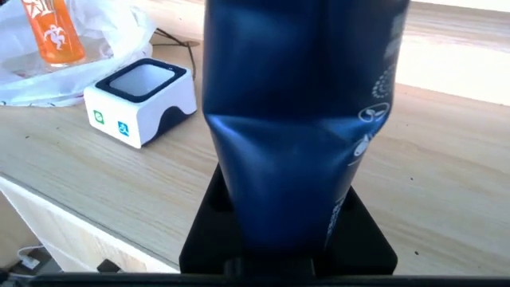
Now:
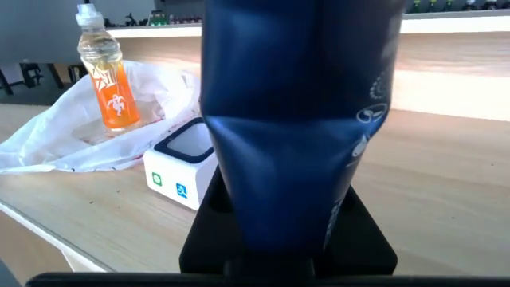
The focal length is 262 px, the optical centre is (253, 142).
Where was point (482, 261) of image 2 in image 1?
[377, 197]
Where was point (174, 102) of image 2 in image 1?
[123, 41]
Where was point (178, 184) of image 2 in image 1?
[119, 122]
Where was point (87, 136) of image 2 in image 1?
[22, 70]
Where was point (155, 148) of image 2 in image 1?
[97, 86]
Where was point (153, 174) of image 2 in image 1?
[94, 112]
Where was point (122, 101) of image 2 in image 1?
[62, 34]
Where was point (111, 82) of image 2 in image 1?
[47, 10]
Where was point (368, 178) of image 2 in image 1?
hidden
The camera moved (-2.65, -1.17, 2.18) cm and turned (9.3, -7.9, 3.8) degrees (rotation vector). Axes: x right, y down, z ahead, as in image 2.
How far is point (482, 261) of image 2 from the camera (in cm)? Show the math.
Match in image 1: (377, 197)
Lens distortion: small
Without the rotation = (377, 197) rotated by (-9.3, 7.9, -3.8) degrees = (438, 239)
Parallax in x = 438 - 482 = -44 px
Pixels from centre = 438 - 253 = 185 px
Depth = (focal length × move right - pixels from centre × move ahead) / parallax = (262 × (-2.65) - 185 × 2.18) / (-44) = (-694.3 - 403.3) / (-44) = -1097.6 / (-44) = 24.9 cm
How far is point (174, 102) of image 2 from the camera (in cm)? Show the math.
Match in image 1: (123, 41)
Lens distortion: small
Without the rotation = (123, 41) rotated by (-9.3, 7.9, -3.8) degrees = (166, 98)
Parallax in x = 166 - 174 = -8 px, too small to triangulate
Estimated depth ≈ 57.0 cm
